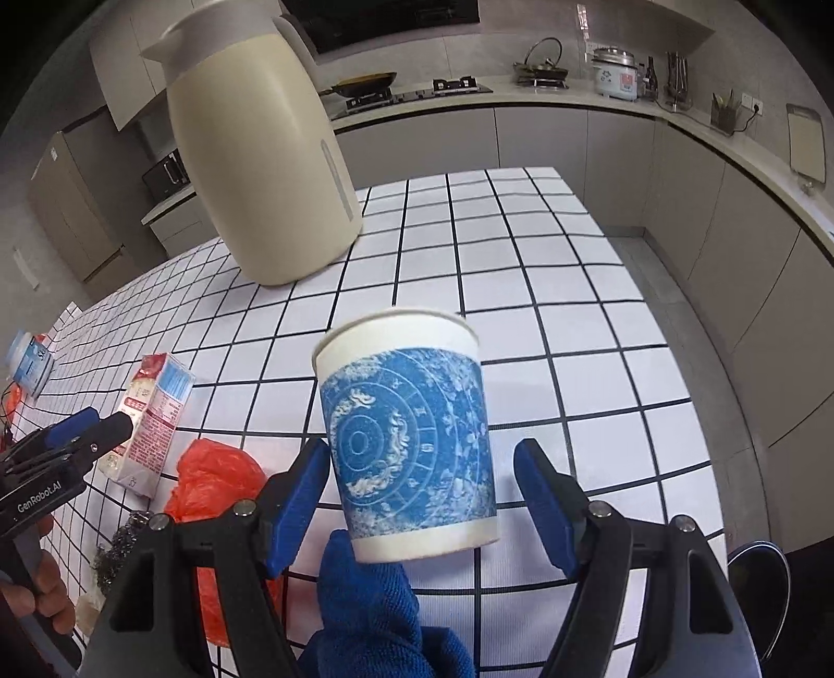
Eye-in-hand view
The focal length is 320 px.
farther from camera (the blue cloth vs the carton)	The carton
Euclidean the blue patterned paper cup @ column 409, row 443–the carton @ column 151, row 423	8.1 in
the blue patterned paper cup est. width	2.2 in
the blue patterned paper cup depth estimate	3.7 in
